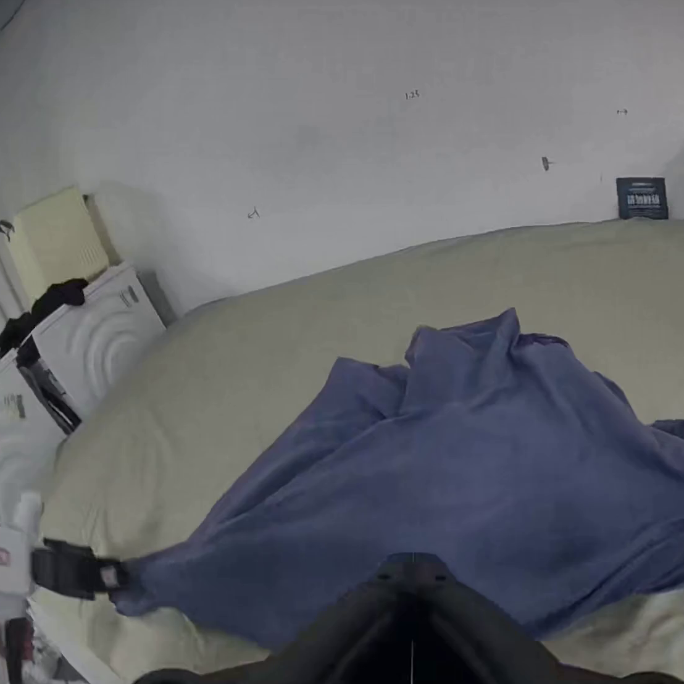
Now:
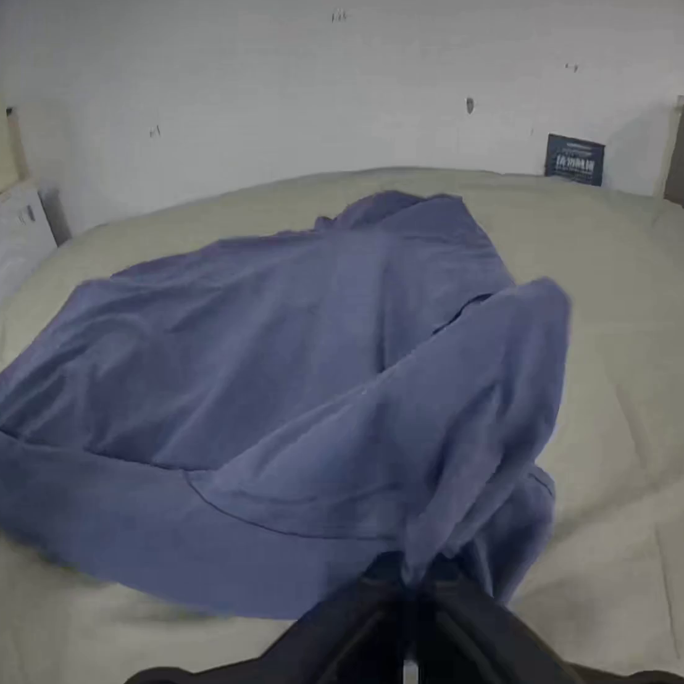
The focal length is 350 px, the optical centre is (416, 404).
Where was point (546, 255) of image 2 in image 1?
[664, 313]
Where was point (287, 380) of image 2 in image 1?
[546, 436]
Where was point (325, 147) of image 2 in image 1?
[422, 217]
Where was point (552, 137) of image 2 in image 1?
[619, 181]
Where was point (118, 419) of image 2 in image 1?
[412, 479]
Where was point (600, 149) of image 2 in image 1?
[660, 182]
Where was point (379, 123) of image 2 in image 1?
[468, 190]
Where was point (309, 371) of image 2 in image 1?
[559, 428]
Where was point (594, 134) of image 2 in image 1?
[653, 169]
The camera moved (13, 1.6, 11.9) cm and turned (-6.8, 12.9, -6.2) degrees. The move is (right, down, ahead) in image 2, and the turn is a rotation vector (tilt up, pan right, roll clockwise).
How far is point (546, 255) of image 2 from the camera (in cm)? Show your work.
Same point in image 1: (664, 313)
Lens distortion: too large to triangulate
Estimated depth: about 35.8 cm
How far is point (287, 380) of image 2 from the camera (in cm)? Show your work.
Same point in image 1: (546, 436)
Lens distortion: too large to triangulate
Estimated depth: about 21.5 cm
